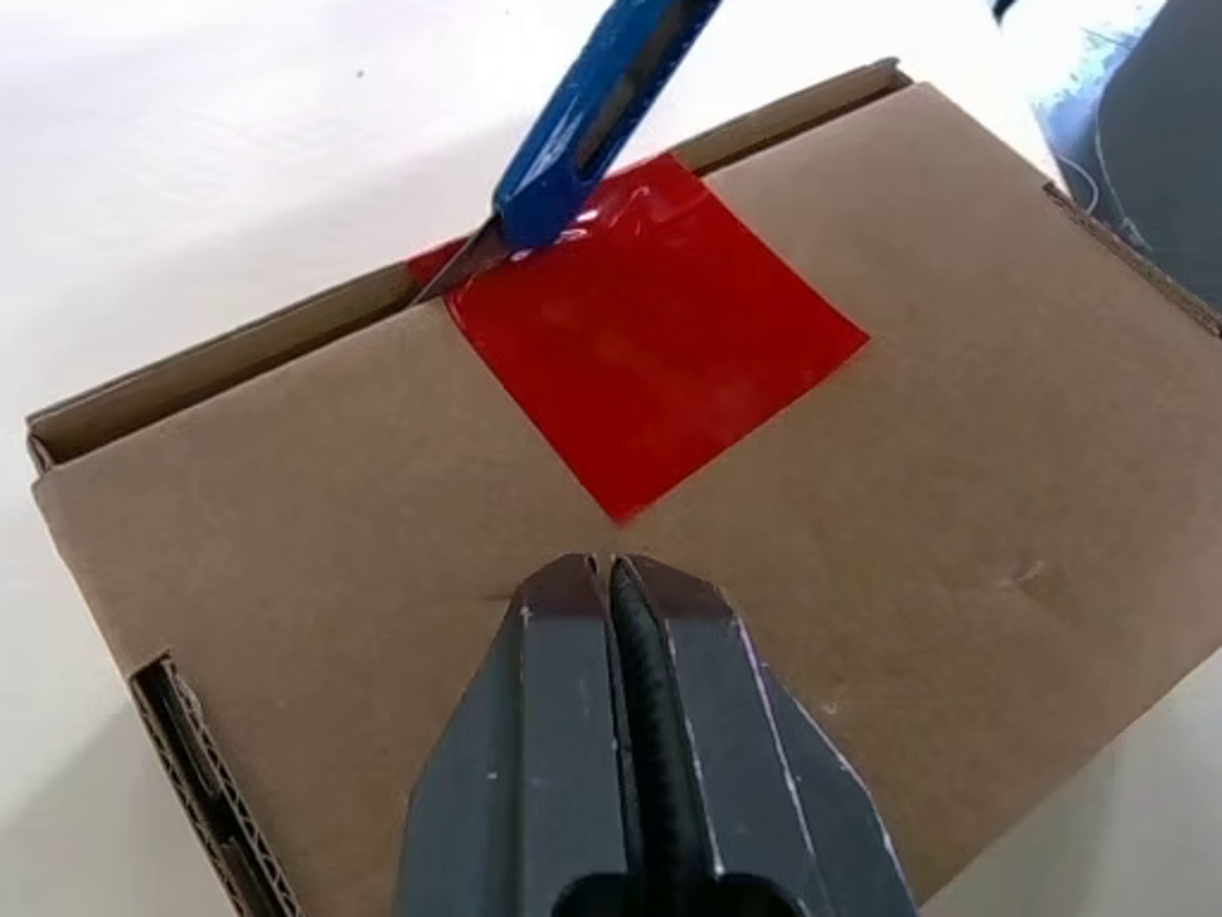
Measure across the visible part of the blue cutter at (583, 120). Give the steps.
Actual span ≈ 1.2 cm
Endpoints: (552, 96), (618, 146)
Span in pixels = sqrt((618 - 552)^2 + (146 - 96)^2) = 83 px
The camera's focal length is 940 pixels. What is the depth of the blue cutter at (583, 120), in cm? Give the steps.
Distance = focal length * actual span / span in pixels = 940 * 1.2 / 83 = 13.6 cm
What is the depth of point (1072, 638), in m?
0.11
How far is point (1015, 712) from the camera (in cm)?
10.5
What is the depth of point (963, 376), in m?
0.13
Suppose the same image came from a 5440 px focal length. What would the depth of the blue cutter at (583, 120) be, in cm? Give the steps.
Distance = focal length * actual span / span in pixels = 5440 * 1.2 / 83 = 78.7 cm
